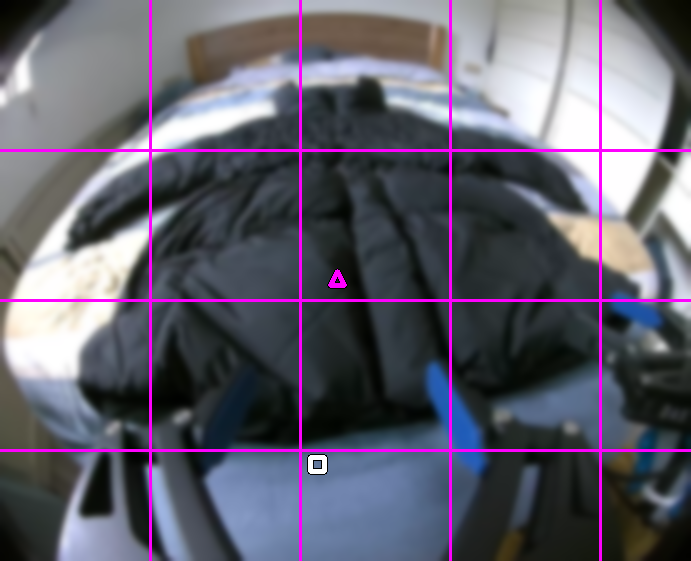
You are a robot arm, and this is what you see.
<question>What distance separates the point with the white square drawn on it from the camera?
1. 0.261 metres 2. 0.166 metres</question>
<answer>2</answer>
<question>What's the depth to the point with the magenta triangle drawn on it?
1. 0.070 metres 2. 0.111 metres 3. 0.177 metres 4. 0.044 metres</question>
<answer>3</answer>
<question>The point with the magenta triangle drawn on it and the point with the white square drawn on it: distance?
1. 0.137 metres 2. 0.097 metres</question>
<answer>1</answer>
